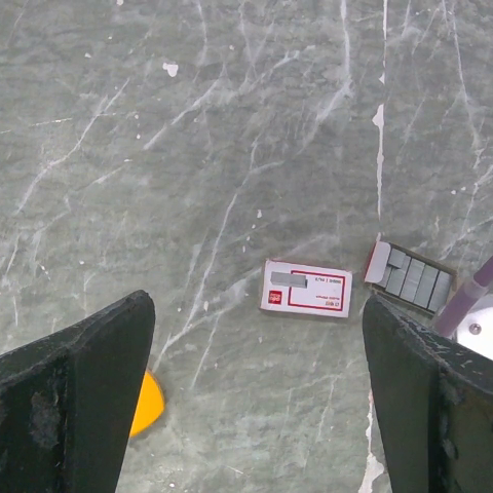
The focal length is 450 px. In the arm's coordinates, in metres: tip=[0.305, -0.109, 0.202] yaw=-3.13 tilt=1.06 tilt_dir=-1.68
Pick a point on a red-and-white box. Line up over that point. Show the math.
Red-and-white box: pixel (307, 290)
Going straight down, the gripper lands at: (216, 312)
Error right in the picture ~ 0.068 m
Error up in the picture ~ 0.017 m
Picture right, in the arm's axes = (cos(yaw), sin(yaw)) = (cos(-3.13), sin(-3.13)) = (-1.000, -0.012)
Picture up, in the arm's axes = (-sin(yaw), cos(yaw)) = (0.012, -1.000)
Move = error right * picture right + error up * picture up = 0.068 * (-1.000, -0.012) + 0.017 * (0.012, -1.000) = (-0.068, -0.018) m
Goal = tip + move = (0.305, -0.109) + (-0.068, -0.018) = (0.237, -0.127) m
Distance to move = sqrt((-0.068)**2 + (-0.018)**2) = 0.070 m
Lined up before the move (within 0.02 m)? 0.070 >= 0.02, so no
